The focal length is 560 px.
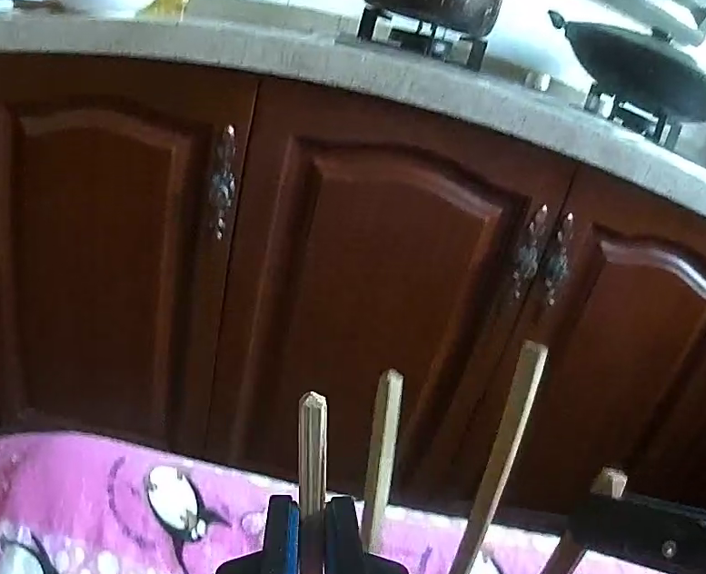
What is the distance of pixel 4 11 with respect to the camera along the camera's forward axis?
0.652m

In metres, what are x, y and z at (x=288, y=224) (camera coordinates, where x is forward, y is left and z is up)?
(0.696, 0.079, 0.079)

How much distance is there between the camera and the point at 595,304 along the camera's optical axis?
738 mm

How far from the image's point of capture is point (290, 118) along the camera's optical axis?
2.080ft

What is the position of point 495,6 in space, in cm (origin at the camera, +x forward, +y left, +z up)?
(75.9, -22.0, 43.2)

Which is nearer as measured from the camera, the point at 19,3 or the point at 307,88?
the point at 307,88

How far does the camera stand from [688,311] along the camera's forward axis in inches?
29.19

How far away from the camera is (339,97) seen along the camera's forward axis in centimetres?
62.2

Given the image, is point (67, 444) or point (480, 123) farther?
point (480, 123)

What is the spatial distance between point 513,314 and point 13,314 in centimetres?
74.1

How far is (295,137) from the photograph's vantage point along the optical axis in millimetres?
645

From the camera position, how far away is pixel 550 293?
73.0 cm

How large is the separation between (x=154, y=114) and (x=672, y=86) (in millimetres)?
778

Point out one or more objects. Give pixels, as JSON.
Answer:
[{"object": "upright chopstick", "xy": [312, 479]}]

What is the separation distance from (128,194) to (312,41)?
0.981 ft

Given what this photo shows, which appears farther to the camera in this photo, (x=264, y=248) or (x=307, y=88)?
(x=264, y=248)

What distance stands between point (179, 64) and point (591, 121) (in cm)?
51.3

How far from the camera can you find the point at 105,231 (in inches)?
27.30
